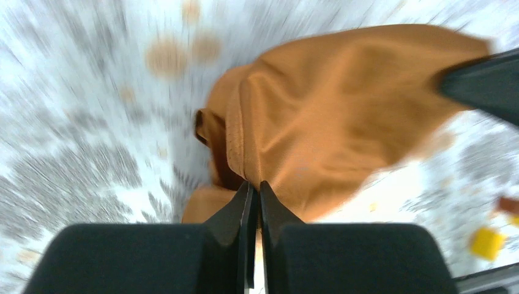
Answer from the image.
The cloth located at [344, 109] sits 0.194m from the camera.
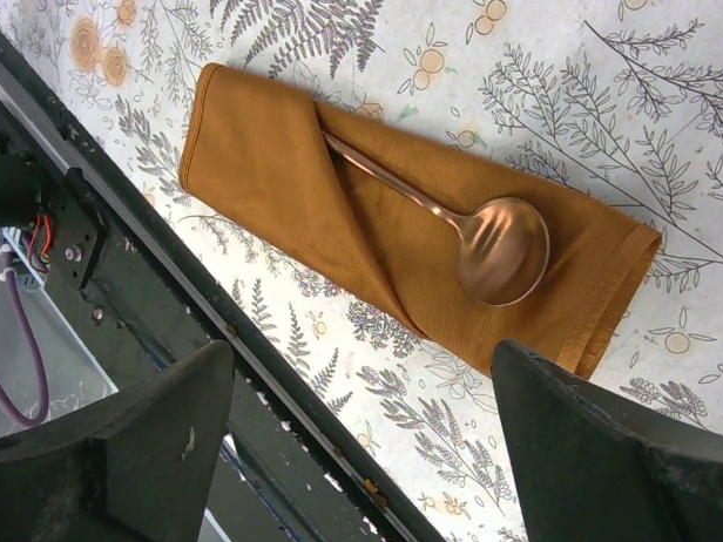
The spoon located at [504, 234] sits 0.227m from the camera.
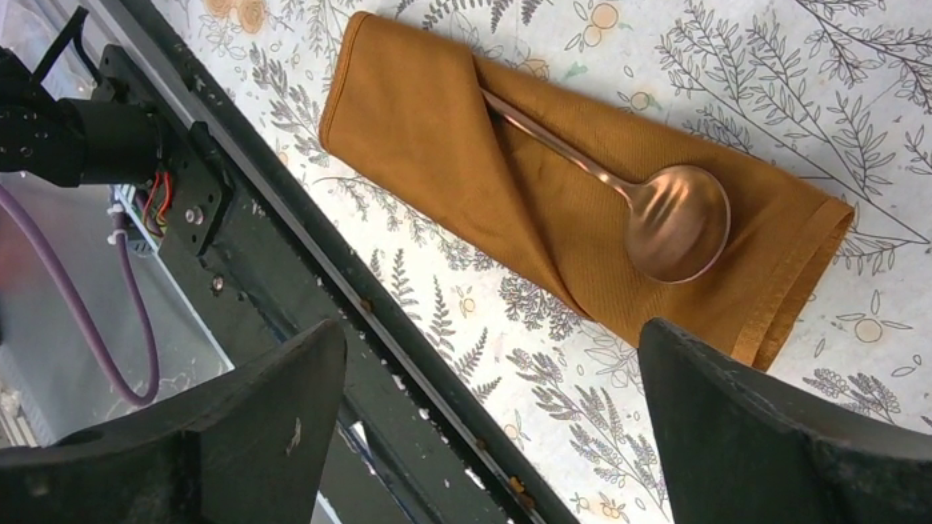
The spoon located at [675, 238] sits 0.234m from the camera.
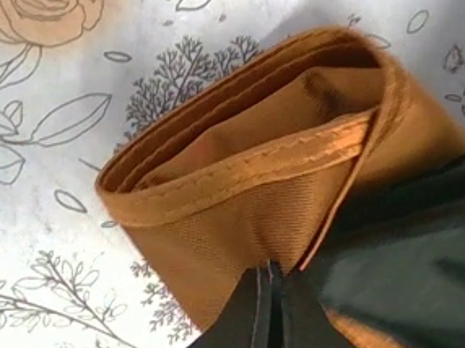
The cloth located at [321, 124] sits 0.155m from the camera.
